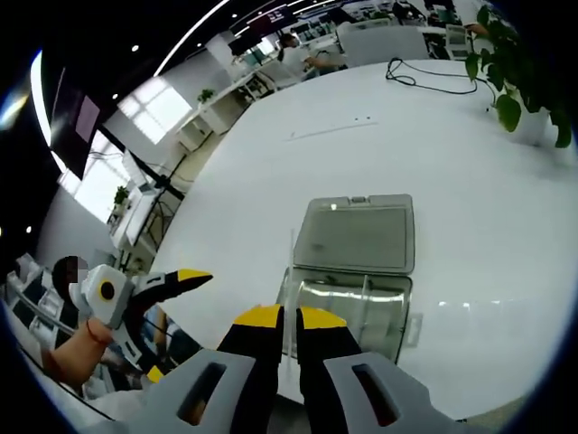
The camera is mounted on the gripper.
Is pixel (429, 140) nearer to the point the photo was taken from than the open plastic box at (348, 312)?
No.

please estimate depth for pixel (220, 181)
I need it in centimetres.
61 cm.

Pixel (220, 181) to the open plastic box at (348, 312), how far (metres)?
0.56 m.

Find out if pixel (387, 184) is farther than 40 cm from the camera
No.

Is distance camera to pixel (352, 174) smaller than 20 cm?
No.

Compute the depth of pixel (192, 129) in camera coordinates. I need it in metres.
3.85 m.

